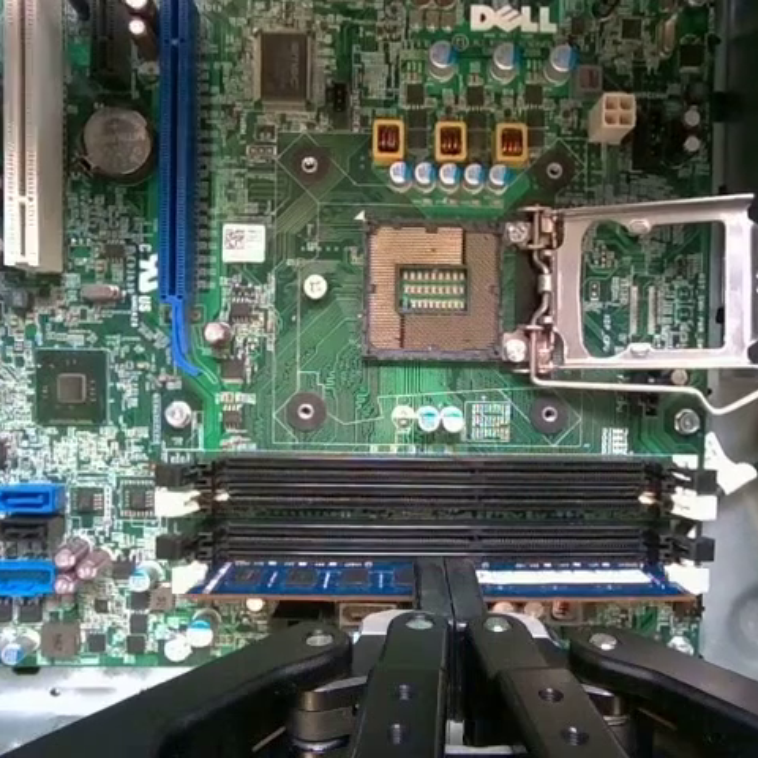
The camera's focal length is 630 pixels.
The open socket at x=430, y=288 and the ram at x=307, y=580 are 94 millimetres apart.
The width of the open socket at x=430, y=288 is 40 millimetres.
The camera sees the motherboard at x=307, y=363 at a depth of 192 millimetres.
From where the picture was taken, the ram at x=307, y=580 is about 178 millimetres away.
